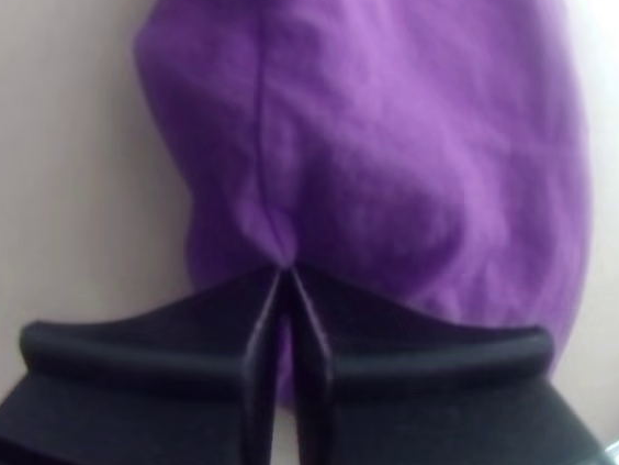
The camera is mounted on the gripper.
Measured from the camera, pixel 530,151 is 14.4 cm away.
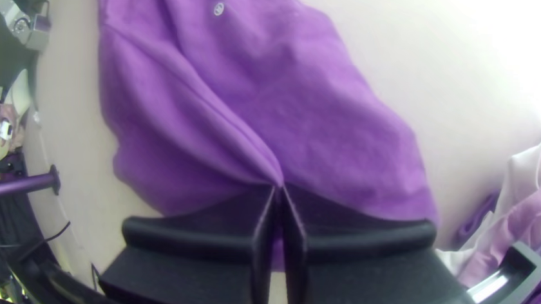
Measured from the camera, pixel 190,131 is 11.2 cm away.
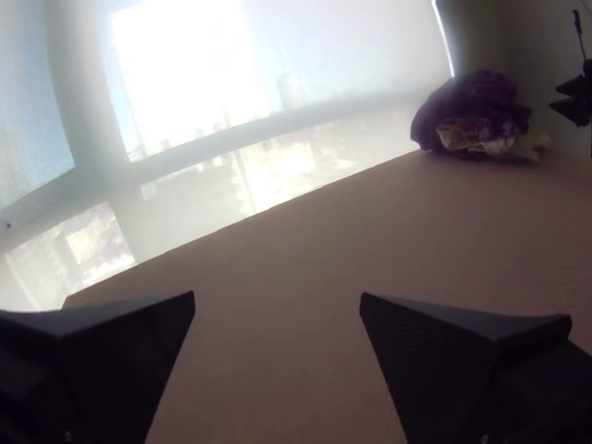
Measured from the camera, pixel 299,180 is 77.6 cm away.
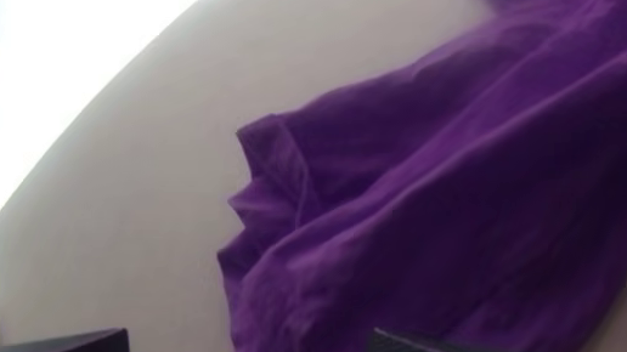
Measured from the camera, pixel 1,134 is 46.9 cm away.
